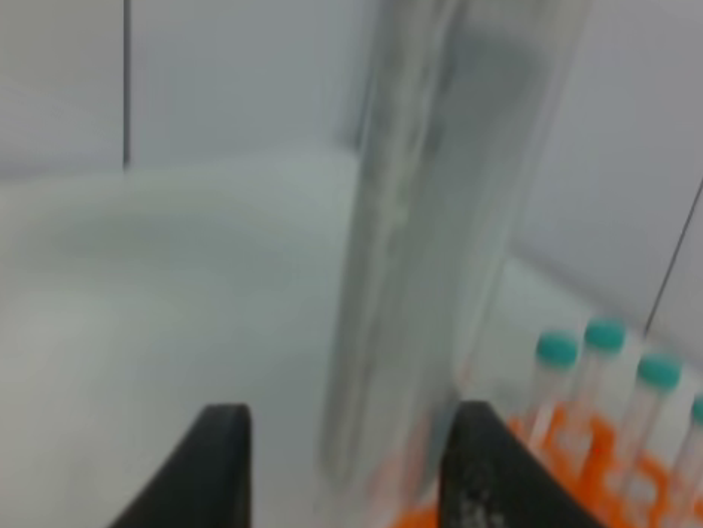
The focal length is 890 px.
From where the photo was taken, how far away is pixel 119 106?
0.806m

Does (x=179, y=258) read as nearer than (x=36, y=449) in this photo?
No

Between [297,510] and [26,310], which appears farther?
[26,310]

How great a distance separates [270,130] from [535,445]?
526 millimetres

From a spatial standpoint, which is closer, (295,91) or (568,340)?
(568,340)

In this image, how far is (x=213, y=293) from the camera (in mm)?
677

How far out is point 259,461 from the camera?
52.6 cm

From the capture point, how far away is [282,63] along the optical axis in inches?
34.86

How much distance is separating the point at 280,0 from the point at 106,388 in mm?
444

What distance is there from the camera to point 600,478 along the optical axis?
490mm

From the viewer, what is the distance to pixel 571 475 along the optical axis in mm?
490

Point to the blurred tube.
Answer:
(434,220)

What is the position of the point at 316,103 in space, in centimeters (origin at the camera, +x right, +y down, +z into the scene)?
(-3.7, -16.9, 93.9)

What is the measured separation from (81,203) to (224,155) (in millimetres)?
183

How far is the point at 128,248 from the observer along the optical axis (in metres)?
0.711

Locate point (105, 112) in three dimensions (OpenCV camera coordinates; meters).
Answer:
(-0.223, -0.137, 0.802)

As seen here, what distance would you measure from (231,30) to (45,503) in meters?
0.499

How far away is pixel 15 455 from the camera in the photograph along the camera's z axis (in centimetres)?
49.6
